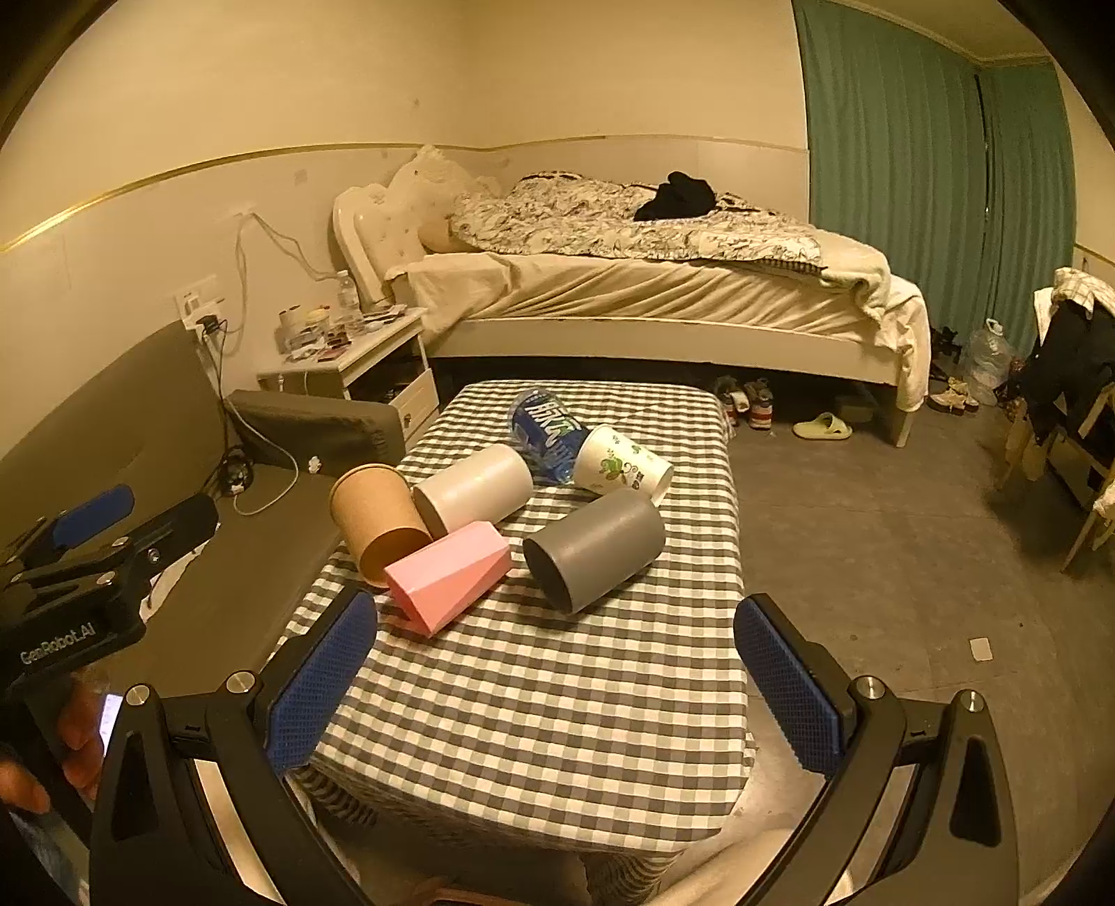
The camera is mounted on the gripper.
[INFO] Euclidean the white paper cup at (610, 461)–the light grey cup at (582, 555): 12 centimeters
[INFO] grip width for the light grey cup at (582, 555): 7 centimeters
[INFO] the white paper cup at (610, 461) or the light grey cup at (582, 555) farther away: The white paper cup
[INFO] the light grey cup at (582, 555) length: 12 centimeters
